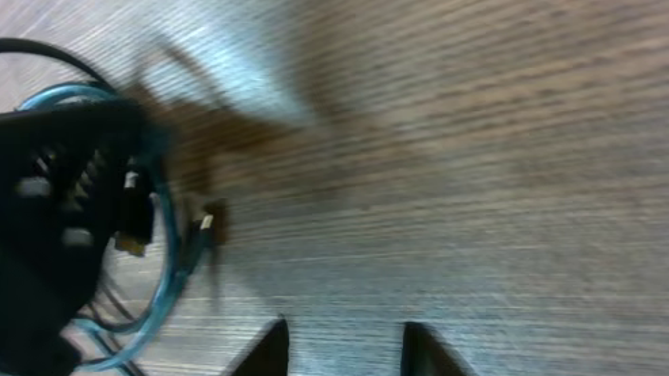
Q1. Tell me the distance from the viewpoint to the spot at (418, 171). Give it in centimeters. Digits only.
A1. 14

Q2. Depth of the spot at (502, 94) from the viewer? Give it in centimeters. Digits only.
A2. 12

Q3. Order the spot at (227, 310) and the spot at (40, 375) by distance to the camera: which is closest?
A3. spot at (40, 375)

Q4. camera to the spot at (449, 3) distance pls
Give it in centimeters. Digits only.
A4. 12

